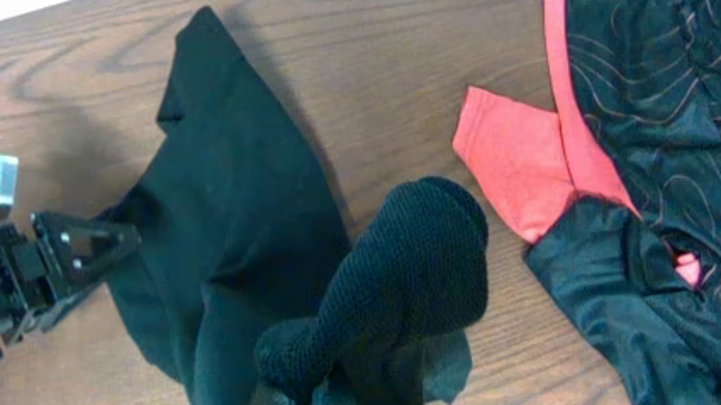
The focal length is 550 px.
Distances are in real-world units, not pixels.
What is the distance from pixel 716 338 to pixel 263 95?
0.40 metres

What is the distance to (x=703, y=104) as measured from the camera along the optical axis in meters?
0.47

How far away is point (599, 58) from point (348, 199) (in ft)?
0.83

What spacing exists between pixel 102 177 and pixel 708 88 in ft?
1.75

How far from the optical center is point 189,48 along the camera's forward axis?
0.54 metres

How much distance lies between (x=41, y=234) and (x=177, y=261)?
0.408 feet

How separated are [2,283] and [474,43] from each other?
0.45m

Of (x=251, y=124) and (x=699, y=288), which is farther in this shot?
(x=251, y=124)

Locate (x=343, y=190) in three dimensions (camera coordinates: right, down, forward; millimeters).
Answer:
(-17, -11, 496)

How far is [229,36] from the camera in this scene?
539mm

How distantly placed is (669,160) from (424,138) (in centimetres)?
19.2

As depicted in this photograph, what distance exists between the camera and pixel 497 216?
1.579 ft

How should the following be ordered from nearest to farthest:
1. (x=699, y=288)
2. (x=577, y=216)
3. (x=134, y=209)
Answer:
1. (x=699, y=288)
2. (x=577, y=216)
3. (x=134, y=209)

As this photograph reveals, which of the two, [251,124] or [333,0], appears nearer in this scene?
[251,124]

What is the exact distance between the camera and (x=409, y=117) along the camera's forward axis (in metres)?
0.52

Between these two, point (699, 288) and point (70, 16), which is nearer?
point (699, 288)

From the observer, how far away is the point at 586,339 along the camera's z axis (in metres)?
0.44

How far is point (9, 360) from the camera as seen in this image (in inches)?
17.89

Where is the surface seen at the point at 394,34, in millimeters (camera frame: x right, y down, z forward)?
(32, -165, 548)

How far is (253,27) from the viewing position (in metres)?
0.56

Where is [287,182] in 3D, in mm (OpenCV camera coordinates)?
(-66, -18, 482)

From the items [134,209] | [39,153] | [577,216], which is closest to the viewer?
[577,216]

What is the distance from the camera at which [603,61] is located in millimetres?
505
